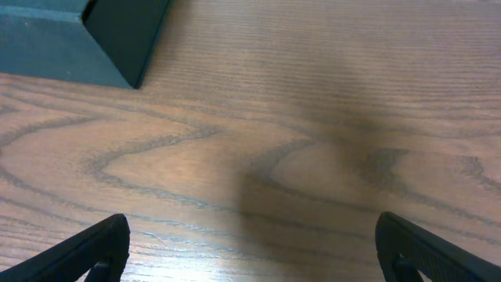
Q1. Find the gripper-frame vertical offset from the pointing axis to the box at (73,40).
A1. 6.1 centimeters up

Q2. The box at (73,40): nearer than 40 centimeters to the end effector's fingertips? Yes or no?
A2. Yes

